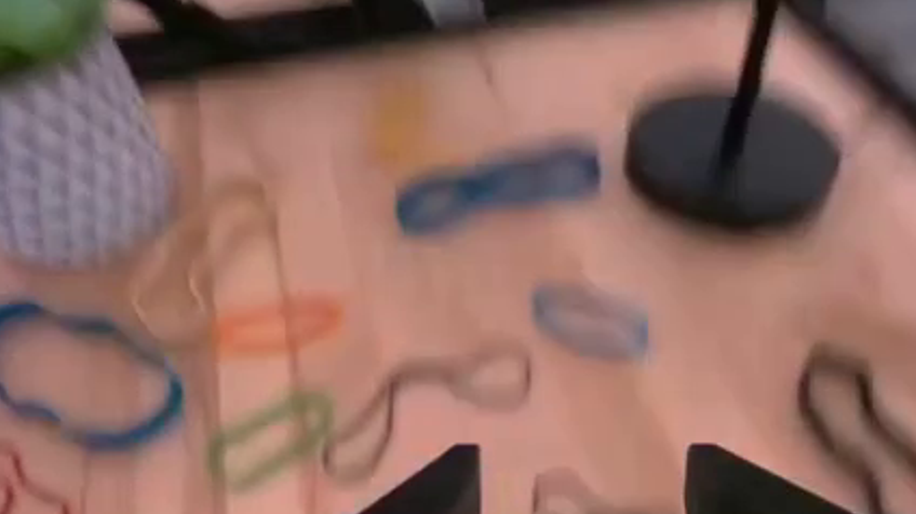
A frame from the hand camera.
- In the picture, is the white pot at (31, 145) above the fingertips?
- Yes
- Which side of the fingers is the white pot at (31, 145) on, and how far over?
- Left: 28.3cm
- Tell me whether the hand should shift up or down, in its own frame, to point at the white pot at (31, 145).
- Up
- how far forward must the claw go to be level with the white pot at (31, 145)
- 31.0cm
